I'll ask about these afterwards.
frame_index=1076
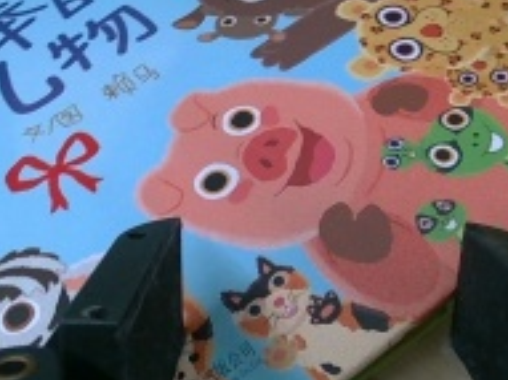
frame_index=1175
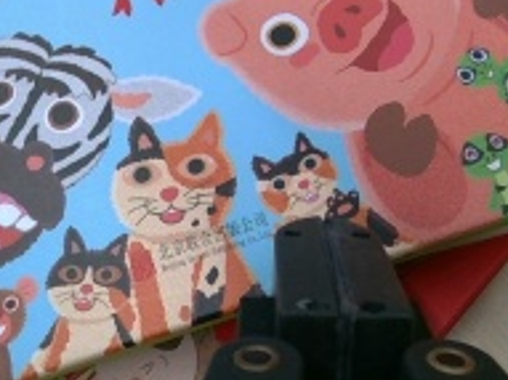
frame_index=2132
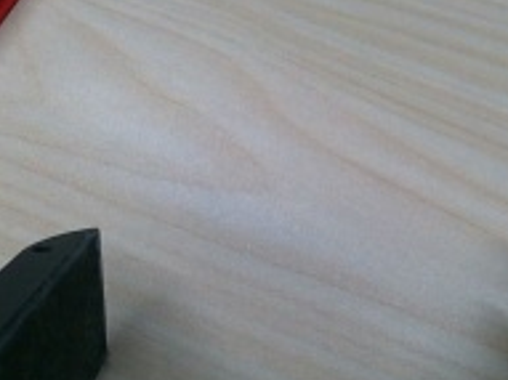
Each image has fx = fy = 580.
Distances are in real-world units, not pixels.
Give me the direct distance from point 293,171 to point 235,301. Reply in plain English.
32 mm or so.

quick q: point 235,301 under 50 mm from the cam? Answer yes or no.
No

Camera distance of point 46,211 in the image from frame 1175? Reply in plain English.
Its depth is about 100 mm.

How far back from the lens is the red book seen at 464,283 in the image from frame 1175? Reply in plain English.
I'd estimate 122 mm.

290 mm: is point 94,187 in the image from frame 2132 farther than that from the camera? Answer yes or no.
No

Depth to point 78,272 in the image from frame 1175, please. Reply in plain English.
It's 97 mm away.

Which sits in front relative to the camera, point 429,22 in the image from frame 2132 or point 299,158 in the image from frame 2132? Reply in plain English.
It looks like point 299,158 in the image from frame 2132 is nearer.

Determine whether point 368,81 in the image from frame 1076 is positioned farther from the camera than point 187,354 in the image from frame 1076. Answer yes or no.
Yes

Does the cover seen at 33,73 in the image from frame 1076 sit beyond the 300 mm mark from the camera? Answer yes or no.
No

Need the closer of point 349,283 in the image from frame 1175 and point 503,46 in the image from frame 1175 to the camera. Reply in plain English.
Point 349,283 in the image from frame 1175 is closer.

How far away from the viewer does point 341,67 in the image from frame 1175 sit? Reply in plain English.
I'd say 104 mm.

